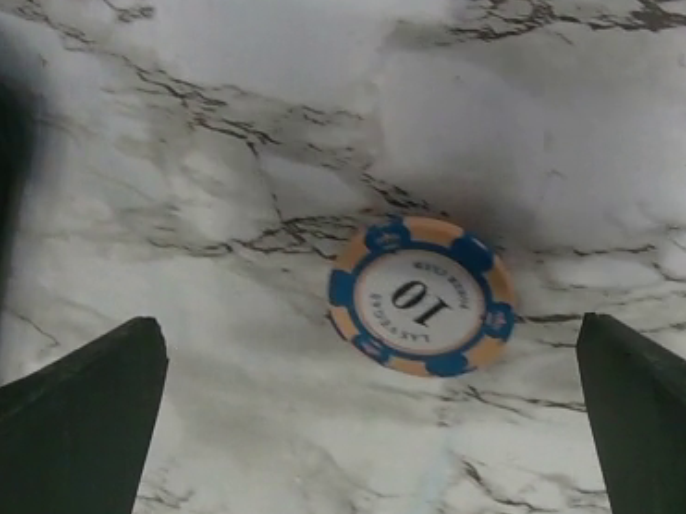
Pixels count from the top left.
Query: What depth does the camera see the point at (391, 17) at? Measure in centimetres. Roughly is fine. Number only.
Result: 14
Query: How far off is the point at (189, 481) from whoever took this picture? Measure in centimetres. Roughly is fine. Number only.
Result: 23
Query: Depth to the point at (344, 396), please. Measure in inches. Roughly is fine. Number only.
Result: 8
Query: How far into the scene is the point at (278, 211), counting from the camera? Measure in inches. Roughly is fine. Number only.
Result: 7
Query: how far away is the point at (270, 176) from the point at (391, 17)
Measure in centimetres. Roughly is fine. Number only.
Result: 5
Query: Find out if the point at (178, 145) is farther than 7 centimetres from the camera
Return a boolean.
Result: true
